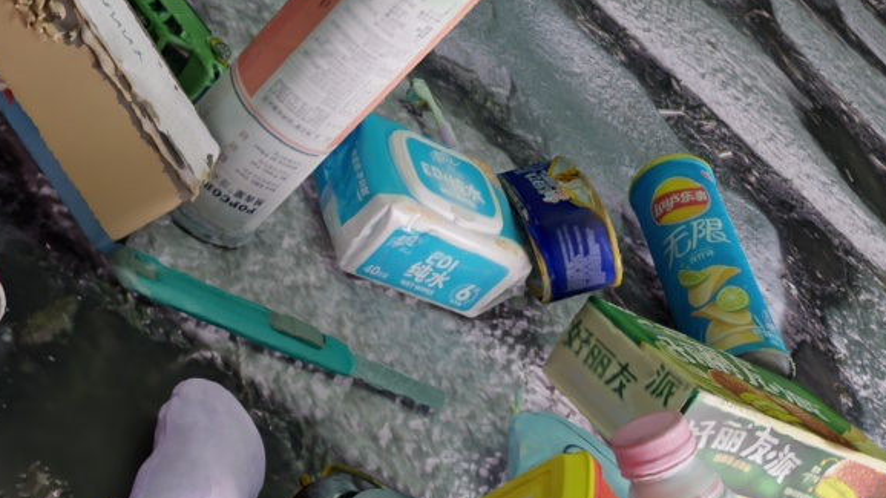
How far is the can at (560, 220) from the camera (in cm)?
89.2
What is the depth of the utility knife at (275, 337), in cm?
70.7
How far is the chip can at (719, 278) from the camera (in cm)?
106.8
